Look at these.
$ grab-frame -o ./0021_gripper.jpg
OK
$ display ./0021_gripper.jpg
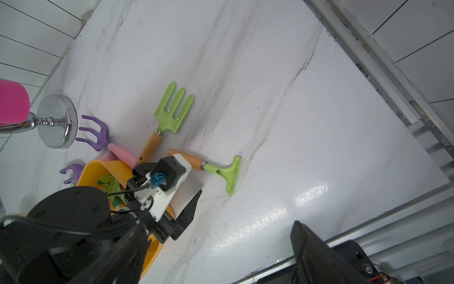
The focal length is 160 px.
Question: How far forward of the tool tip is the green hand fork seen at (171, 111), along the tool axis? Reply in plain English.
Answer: About 11.1 inches.

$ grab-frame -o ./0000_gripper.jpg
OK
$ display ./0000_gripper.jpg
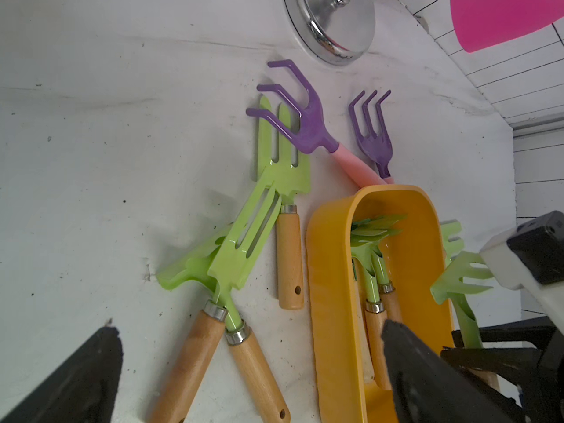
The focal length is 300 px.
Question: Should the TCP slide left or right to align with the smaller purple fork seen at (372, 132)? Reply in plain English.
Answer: Should be right.

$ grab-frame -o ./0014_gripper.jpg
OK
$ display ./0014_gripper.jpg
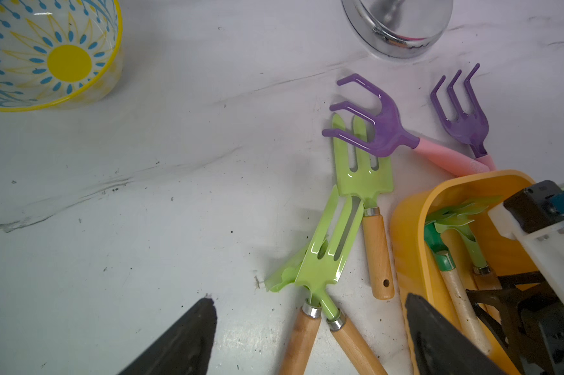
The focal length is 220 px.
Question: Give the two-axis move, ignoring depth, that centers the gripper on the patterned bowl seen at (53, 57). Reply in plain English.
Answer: Translate 8.3 inches left and 3.7 inches up.

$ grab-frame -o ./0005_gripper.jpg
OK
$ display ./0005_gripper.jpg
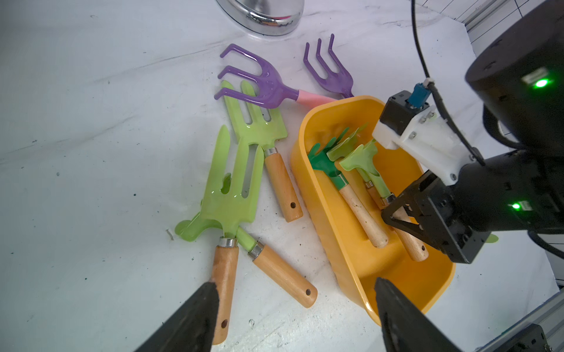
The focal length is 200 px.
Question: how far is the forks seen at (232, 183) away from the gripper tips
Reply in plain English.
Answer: 5.6 inches from the fingertips.

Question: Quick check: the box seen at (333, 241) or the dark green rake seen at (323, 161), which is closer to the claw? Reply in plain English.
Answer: That's the box.

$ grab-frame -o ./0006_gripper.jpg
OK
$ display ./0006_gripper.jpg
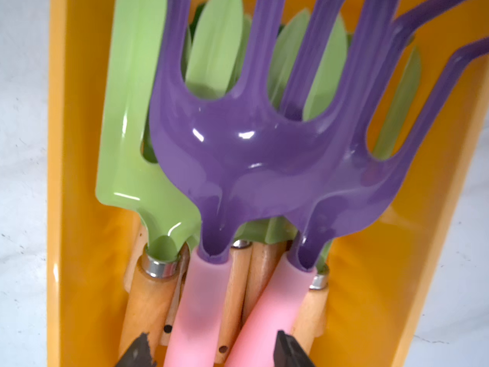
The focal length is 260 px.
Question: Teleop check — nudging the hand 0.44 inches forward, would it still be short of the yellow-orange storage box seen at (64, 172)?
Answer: Yep

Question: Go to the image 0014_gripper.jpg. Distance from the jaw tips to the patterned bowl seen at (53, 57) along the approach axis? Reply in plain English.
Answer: Close to 5.7 inches.

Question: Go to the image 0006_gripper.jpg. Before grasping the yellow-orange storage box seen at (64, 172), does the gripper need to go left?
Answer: Yep

